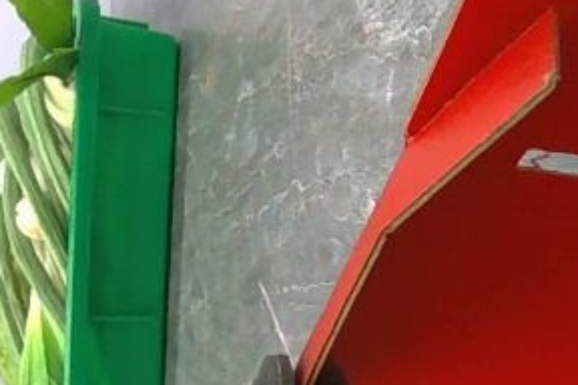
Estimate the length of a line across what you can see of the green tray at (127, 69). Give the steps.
Real size: about 6.1 cm
Edge pixels: (68, 245), (166, 248)
Apparent size = sqrt((166 - 68)^2 + (248 - 245)^2) = 98 px
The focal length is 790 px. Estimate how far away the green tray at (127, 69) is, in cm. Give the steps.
Depth = focal length * real size / apparent size = 790 * 6.1 / 98 = 49.2 cm
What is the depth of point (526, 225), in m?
0.135
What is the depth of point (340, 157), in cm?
29.7
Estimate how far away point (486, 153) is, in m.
0.123
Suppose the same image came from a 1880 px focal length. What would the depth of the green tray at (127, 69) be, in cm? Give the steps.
Depth = focal length * real size / apparent size = 1880 * 6.1 / 98 = 117.0 cm
